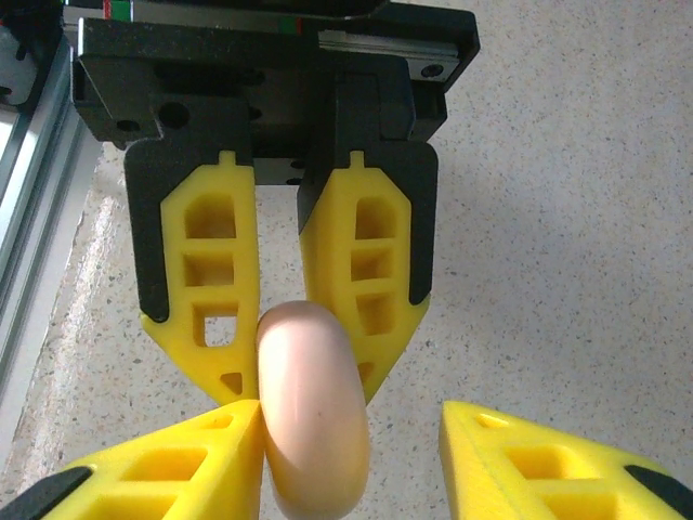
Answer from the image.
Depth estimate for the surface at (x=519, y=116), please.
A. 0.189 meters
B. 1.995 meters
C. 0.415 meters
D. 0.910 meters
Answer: C. 0.415 meters
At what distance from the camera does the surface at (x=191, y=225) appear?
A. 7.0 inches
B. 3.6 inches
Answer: B. 3.6 inches
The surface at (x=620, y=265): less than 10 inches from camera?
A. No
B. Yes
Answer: A. No
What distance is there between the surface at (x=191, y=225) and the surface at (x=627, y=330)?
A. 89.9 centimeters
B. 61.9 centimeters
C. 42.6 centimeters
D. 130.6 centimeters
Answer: C. 42.6 centimeters
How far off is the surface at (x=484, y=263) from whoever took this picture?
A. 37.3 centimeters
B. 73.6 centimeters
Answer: A. 37.3 centimeters
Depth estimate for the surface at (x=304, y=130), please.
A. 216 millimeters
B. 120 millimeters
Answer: B. 120 millimeters
